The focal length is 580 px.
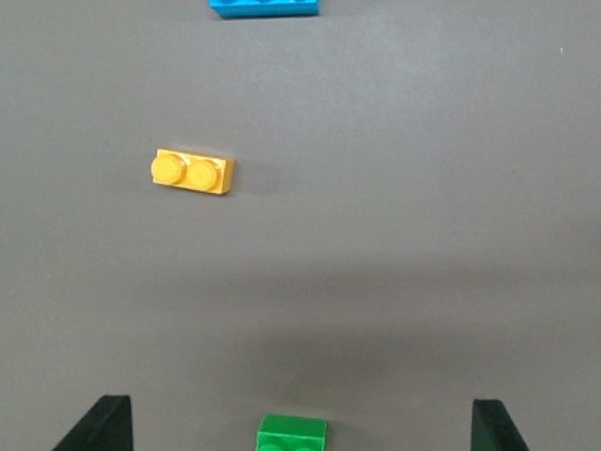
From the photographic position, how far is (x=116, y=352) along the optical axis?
587 mm

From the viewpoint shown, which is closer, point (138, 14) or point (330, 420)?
point (138, 14)

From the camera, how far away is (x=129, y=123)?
1.818 feet

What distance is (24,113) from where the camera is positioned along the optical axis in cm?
56.2

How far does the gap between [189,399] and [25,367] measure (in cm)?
16.6

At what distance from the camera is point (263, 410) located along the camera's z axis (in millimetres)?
582

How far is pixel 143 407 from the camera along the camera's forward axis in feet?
1.943

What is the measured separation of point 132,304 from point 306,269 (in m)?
0.174

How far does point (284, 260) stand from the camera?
55.9cm

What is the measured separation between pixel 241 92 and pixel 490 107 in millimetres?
235

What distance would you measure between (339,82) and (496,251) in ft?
0.720

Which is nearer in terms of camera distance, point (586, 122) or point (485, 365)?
point (586, 122)

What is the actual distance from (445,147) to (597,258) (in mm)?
181

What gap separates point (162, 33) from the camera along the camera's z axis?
540 millimetres

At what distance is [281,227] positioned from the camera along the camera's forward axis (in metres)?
0.555

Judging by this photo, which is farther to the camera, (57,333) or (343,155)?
(57,333)

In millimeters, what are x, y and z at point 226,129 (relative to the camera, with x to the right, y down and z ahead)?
(-69, -91, 547)

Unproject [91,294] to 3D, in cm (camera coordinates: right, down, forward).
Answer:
(-20.3, 6.6, 58.0)

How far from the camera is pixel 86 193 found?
567mm

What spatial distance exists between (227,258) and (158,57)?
0.202 m

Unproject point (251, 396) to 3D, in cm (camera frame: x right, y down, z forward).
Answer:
(-4.7, 16.8, 58.1)
